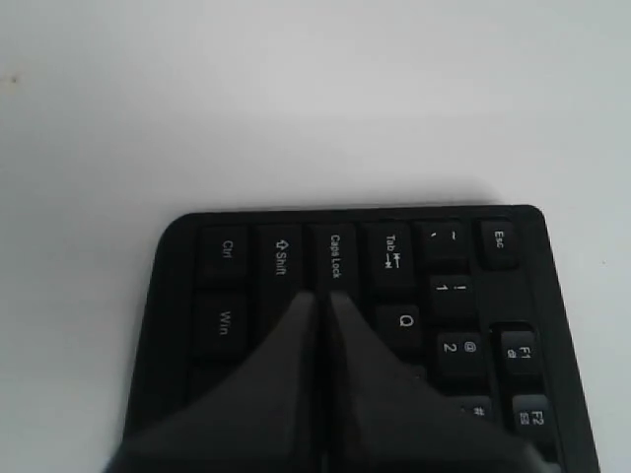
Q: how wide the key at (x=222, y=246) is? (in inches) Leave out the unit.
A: 0.7
